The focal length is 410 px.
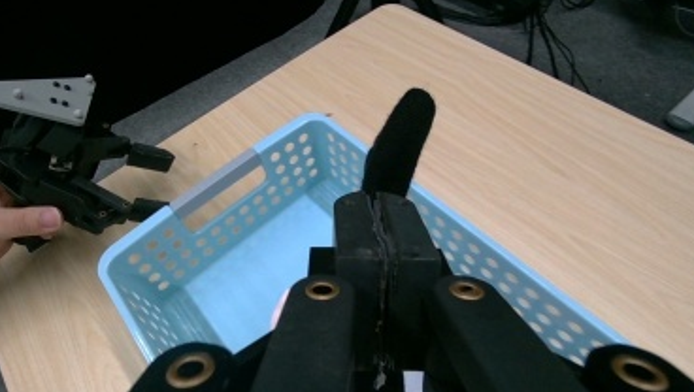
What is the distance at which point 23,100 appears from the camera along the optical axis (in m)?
0.274

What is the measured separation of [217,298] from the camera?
345 millimetres

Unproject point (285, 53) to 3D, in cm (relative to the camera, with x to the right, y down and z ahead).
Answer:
(-20.4, -47.1, 135.4)

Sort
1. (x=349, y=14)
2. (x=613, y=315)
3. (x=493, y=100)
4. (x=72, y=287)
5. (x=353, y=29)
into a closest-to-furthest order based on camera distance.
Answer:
(x=613, y=315) → (x=72, y=287) → (x=493, y=100) → (x=353, y=29) → (x=349, y=14)

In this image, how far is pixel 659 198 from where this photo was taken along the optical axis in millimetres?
373

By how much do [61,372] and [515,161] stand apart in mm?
444

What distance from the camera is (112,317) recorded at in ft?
1.136

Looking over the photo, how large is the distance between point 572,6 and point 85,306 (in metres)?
1.802

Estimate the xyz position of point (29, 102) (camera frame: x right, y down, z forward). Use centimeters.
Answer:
(-22.0, -6.5, 27.6)

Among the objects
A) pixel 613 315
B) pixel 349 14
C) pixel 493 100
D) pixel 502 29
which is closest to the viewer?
pixel 613 315

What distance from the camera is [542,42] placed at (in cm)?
147.6

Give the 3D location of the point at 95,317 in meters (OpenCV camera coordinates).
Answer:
(-0.219, 0.106, 0.347)

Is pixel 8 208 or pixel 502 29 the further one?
pixel 502 29

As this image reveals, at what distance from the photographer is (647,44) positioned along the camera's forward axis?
55.46 inches

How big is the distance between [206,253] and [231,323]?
0.205ft

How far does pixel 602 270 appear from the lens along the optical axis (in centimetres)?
33.8

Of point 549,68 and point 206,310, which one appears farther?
point 549,68

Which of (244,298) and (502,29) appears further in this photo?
(502,29)

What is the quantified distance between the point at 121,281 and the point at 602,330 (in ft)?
1.024

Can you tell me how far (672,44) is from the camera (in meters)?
1.395

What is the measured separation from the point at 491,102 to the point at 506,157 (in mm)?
77

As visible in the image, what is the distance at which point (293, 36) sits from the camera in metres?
1.389

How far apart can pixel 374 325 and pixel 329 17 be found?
4.979 ft
